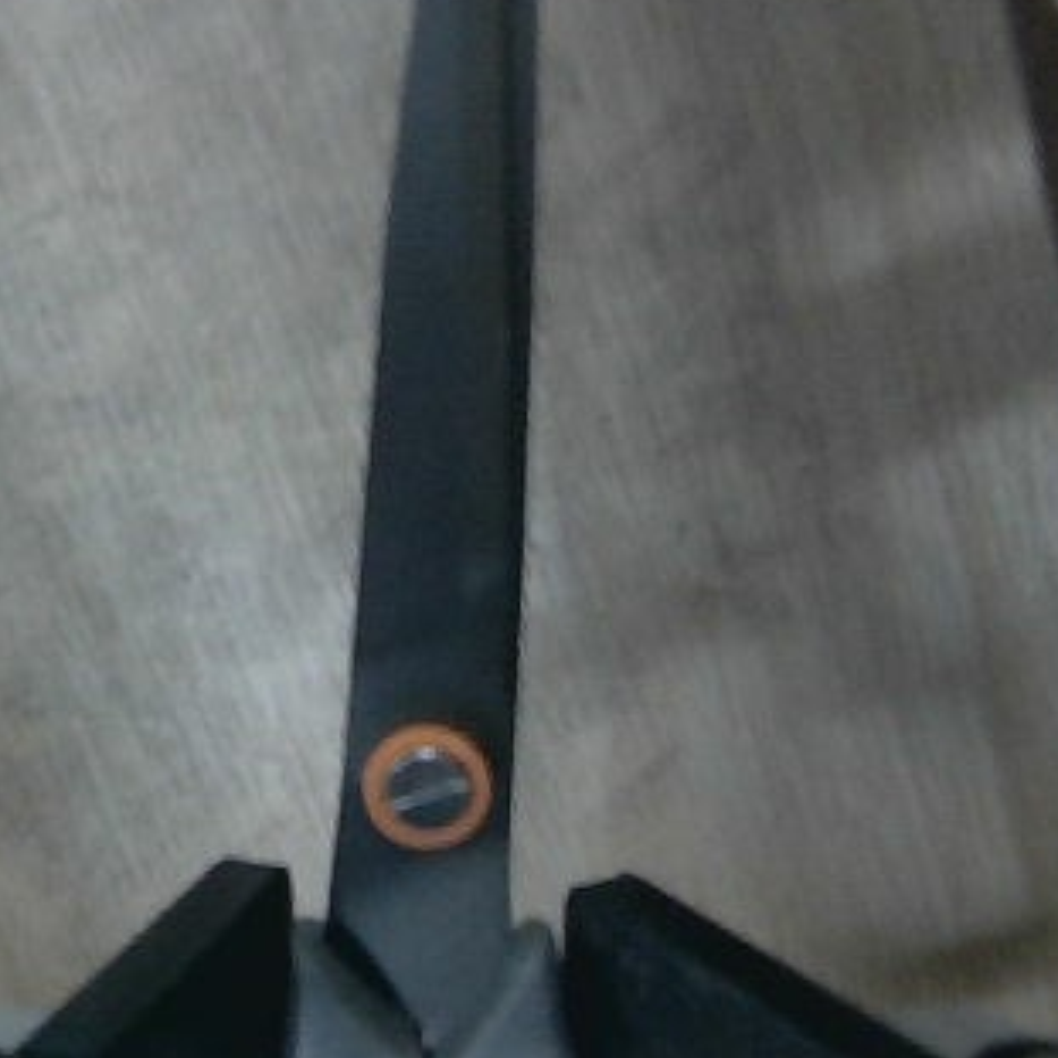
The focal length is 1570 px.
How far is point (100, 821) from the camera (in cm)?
20.4
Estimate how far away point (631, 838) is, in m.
0.204
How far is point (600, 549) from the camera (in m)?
0.197
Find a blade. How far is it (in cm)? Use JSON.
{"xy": [426, 913], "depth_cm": 13.1}
